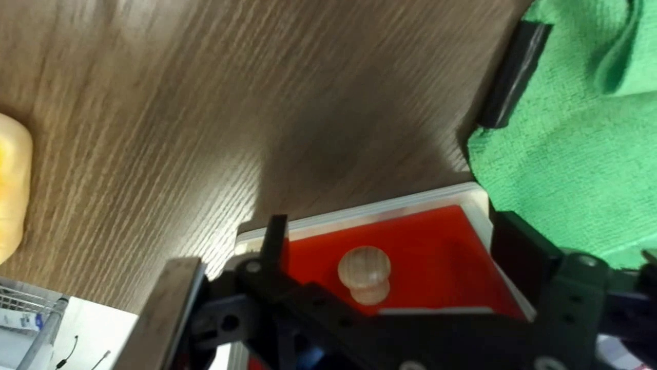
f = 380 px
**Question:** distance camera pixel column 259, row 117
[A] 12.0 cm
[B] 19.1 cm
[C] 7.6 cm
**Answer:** [B] 19.1 cm

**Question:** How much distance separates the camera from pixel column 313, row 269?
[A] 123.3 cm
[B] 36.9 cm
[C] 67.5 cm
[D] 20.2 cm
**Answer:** [D] 20.2 cm

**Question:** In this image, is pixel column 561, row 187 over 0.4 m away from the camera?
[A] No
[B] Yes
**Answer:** [A] No

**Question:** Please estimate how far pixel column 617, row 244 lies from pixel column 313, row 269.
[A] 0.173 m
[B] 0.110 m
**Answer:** [A] 0.173 m

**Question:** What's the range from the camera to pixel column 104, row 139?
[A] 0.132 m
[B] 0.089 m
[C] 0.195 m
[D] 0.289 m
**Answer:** [C] 0.195 m

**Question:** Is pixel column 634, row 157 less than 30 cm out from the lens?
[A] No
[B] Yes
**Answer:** [B] Yes

